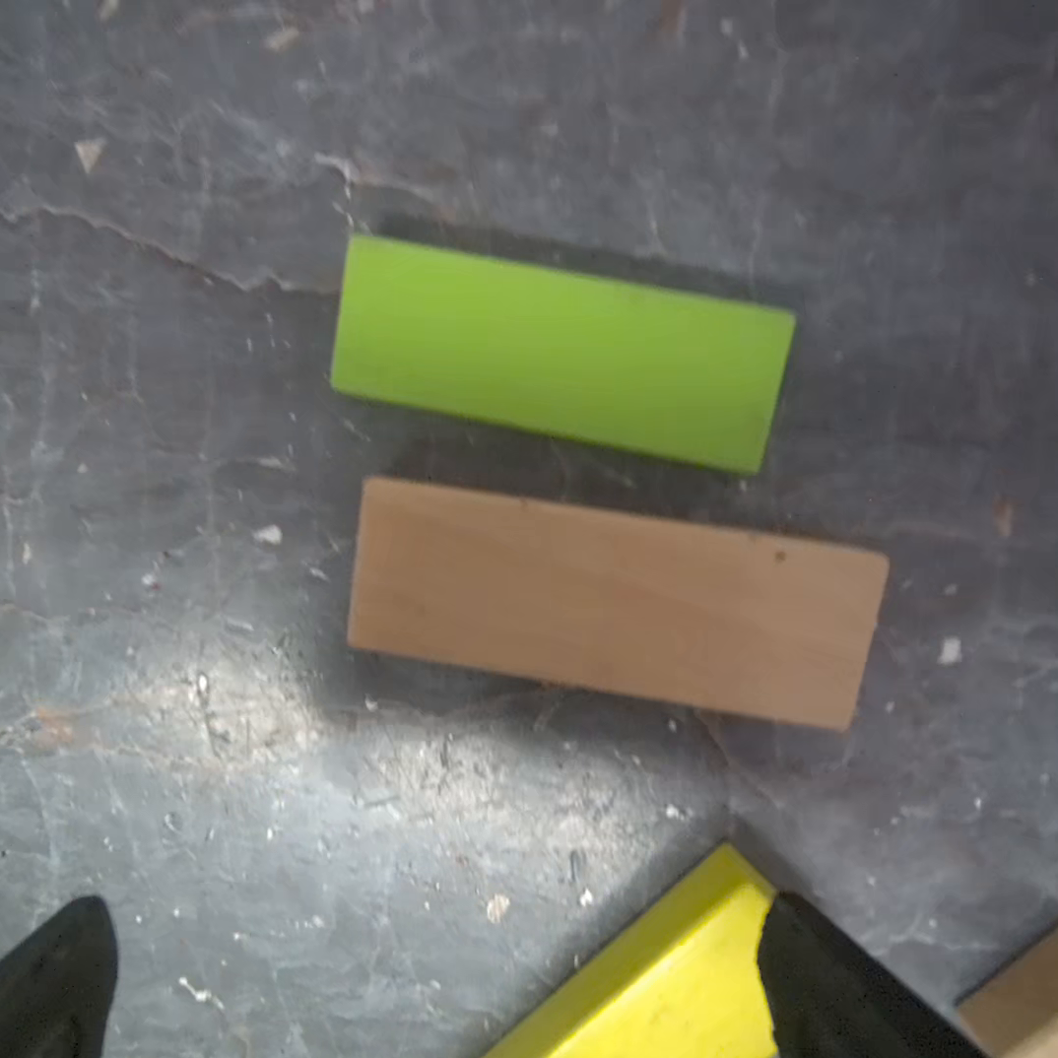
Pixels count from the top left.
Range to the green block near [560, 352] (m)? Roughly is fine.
About 0.12m
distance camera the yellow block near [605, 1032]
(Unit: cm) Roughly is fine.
About 13cm
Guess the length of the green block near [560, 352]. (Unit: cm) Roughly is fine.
About 8cm
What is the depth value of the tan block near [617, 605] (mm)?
About 119mm
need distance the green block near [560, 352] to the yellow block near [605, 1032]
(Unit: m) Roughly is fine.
About 0.12m
